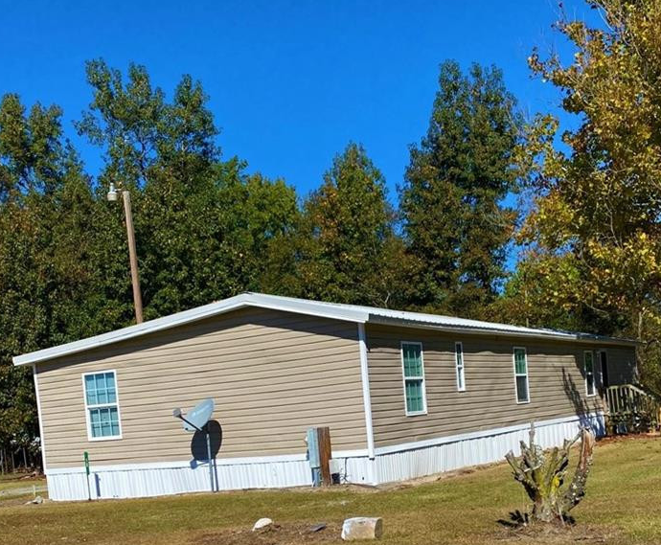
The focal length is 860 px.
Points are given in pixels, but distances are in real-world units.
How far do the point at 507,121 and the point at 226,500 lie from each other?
2621 cm

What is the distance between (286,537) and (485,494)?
3489 mm

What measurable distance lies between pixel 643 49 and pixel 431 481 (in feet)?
34.9

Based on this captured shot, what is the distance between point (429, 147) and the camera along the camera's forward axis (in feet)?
118

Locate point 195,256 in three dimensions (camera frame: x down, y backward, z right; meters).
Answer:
(-0.55, -29.32, -4.54)

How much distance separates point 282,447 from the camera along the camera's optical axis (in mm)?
14077

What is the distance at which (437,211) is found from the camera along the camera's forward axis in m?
34.2

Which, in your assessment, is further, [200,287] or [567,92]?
[200,287]

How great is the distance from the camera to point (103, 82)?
1567 inches

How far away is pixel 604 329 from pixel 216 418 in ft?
65.3

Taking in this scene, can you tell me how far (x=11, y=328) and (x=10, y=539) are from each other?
610 inches

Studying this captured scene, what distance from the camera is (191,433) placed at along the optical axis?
49.3 feet

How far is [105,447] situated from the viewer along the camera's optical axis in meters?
15.9

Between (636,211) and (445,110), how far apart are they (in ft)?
58.9

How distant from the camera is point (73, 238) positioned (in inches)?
1356

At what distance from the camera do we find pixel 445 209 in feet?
113

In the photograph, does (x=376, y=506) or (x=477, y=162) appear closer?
(x=376, y=506)

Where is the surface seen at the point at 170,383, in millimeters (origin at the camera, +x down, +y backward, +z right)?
(1923, -15091, -2756)

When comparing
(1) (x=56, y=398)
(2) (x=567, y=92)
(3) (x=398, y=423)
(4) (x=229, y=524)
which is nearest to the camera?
(4) (x=229, y=524)

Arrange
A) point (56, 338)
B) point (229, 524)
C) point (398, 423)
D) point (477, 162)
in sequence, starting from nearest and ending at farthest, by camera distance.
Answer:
1. point (229, 524)
2. point (398, 423)
3. point (56, 338)
4. point (477, 162)

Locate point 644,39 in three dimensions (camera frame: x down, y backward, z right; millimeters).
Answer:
(-4916, -17779, 6622)

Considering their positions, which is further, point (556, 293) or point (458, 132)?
point (458, 132)

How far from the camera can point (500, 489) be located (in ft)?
38.1
